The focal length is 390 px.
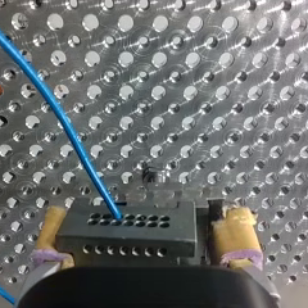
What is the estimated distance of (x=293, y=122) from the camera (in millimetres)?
257

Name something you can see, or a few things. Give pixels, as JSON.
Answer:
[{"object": "black connector", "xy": [126, 234]}, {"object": "blue cable", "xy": [62, 117]}]

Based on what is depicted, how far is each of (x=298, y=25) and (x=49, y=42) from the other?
146 millimetres

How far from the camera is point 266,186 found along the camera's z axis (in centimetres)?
27.6

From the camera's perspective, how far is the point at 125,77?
238 mm

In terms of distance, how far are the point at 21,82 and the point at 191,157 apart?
11.9 cm

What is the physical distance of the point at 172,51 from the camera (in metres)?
0.233

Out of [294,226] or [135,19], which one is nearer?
[135,19]

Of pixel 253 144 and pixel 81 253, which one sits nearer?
pixel 81 253

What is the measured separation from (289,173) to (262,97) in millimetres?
61

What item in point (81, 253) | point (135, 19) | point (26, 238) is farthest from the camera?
point (26, 238)

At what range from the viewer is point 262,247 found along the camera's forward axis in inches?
11.77

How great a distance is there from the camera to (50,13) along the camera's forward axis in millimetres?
221

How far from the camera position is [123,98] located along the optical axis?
24.3cm

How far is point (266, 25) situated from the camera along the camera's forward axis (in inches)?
9.05

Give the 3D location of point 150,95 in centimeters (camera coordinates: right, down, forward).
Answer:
(-0.2, -3.7, 24.3)

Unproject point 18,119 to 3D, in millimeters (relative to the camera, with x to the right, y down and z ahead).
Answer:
(-86, -22, 245)

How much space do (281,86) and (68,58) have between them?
5.22 inches
